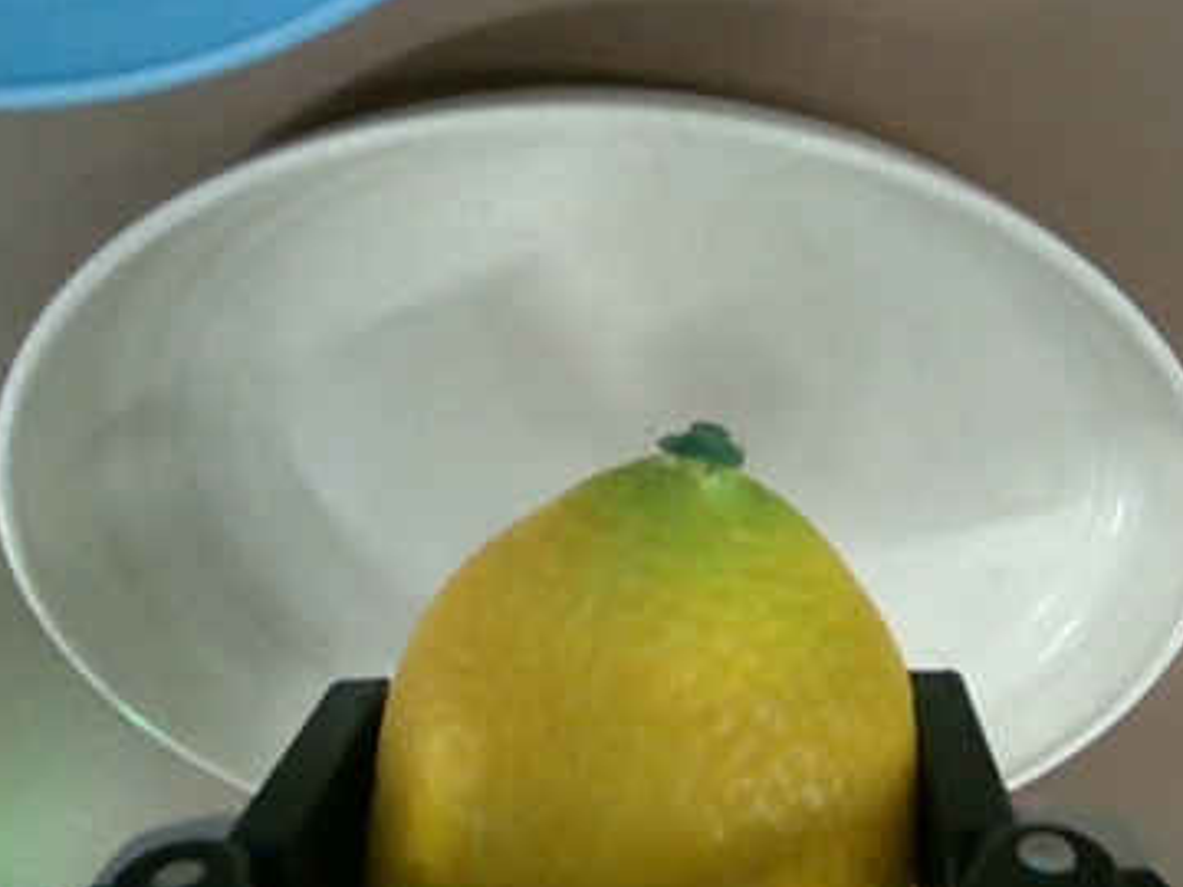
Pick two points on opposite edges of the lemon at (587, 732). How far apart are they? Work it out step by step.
Actual size ~ 5.4 cm
Endpoints: (382, 732), (911, 732)
Size in pixels = 911 - 382 = 529 px
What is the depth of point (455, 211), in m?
0.176
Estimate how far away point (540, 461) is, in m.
0.214
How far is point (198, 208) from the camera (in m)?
0.166
